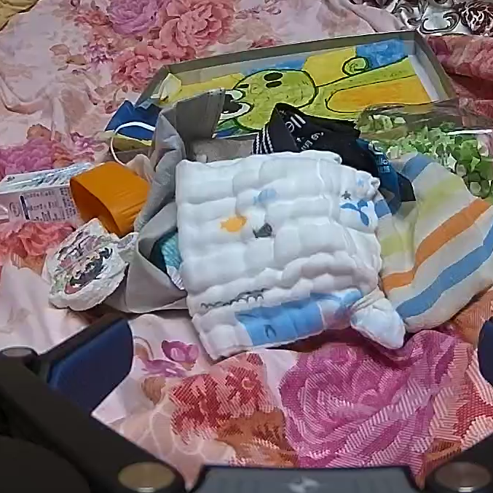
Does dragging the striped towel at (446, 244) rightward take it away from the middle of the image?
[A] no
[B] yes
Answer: [B] yes
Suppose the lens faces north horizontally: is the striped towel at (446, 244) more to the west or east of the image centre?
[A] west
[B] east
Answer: [B] east
